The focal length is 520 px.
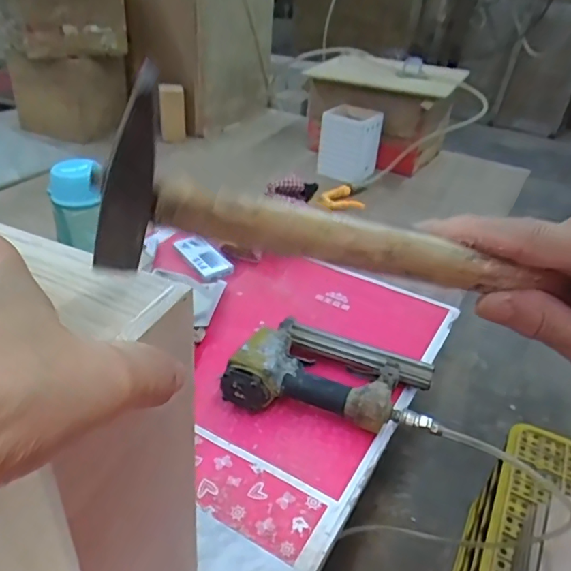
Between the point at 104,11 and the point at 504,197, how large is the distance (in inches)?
46.71

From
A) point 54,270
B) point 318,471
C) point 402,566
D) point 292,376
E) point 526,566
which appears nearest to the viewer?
point 54,270

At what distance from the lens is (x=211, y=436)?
59.1 centimetres

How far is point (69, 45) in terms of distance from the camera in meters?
1.205

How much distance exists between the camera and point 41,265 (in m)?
0.230

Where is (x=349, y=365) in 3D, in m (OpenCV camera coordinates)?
(0.084, 0.105, 0.674)

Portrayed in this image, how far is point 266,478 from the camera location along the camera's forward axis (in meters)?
0.547

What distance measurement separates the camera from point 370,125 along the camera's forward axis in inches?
47.42

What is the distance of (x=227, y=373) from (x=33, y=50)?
38.68 inches

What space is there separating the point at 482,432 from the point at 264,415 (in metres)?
1.165

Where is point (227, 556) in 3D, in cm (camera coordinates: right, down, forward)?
(-5.3, 24.5, 46.7)

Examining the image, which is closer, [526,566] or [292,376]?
[292,376]

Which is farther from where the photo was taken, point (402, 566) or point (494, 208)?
point (494, 208)

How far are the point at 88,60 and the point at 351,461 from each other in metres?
1.145

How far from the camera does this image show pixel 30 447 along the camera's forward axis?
128 mm

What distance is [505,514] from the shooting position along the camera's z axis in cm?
95.5

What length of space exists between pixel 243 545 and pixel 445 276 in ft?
1.186

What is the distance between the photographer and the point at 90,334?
196mm

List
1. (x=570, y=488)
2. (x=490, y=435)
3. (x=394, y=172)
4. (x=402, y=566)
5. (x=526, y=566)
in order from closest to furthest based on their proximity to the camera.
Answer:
(x=526, y=566) < (x=570, y=488) < (x=402, y=566) < (x=394, y=172) < (x=490, y=435)

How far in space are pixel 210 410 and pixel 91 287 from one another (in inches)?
16.81

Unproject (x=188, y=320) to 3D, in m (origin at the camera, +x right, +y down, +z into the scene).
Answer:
(-0.043, 0.016, 0.229)

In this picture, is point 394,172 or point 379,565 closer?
point 379,565

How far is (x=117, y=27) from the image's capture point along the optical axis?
1.271m
